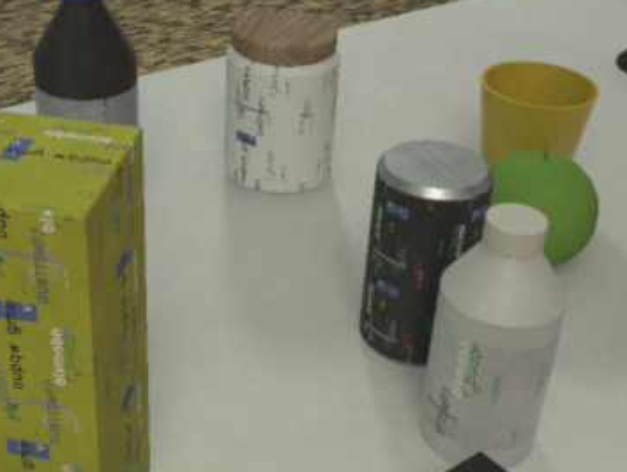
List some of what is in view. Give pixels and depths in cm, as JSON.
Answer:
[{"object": "jar", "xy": [281, 101], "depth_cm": 75.1}]

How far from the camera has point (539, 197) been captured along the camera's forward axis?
2.260 ft

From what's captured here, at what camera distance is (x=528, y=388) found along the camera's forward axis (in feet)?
1.770

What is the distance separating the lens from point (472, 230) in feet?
1.933

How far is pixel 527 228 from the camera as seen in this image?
512 mm

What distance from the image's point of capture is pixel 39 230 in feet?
1.259

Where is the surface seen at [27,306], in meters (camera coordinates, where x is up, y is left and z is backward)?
(-0.027, 0.111, -0.403)

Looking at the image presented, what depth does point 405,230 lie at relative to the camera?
0.586 metres

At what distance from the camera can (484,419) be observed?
0.546 m

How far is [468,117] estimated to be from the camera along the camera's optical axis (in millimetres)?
936
